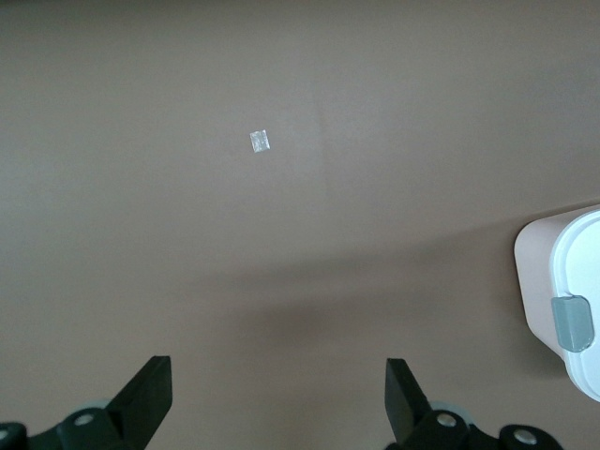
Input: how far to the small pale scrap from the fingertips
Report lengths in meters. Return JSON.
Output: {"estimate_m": 0.426}
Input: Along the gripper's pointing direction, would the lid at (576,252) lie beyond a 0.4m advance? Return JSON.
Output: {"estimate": false}
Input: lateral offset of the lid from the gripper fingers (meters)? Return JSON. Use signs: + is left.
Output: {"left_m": -0.316}
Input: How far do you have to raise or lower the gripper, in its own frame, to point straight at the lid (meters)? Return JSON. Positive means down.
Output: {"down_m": -0.015}
